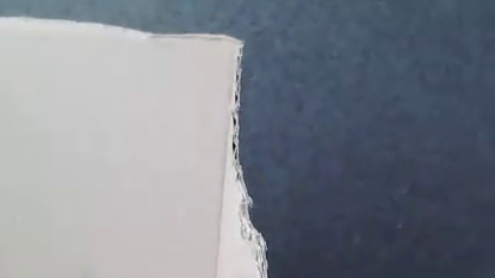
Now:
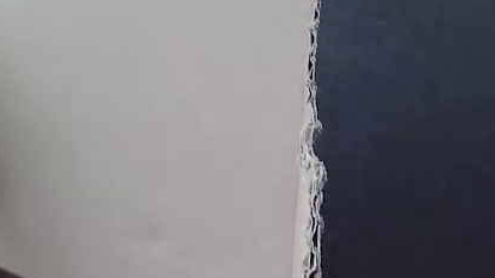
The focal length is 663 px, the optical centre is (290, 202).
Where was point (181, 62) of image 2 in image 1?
[113, 133]
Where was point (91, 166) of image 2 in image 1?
[31, 225]
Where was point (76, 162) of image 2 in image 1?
[18, 221]
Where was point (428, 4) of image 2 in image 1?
[347, 67]
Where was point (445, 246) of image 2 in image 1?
out of view
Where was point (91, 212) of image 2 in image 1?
[31, 267]
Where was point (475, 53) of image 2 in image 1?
[391, 114]
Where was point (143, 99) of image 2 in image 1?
[78, 166]
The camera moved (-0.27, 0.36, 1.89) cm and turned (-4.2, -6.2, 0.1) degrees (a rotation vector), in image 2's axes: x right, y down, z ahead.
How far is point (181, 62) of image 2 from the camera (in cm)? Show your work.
Same point in image 1: (113, 133)
Lens distortion: too large to triangulate
Depth ≈ 17.3 cm
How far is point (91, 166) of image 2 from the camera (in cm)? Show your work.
Same point in image 1: (31, 225)
Lens distortion: too large to triangulate
Depth ≈ 20.1 cm
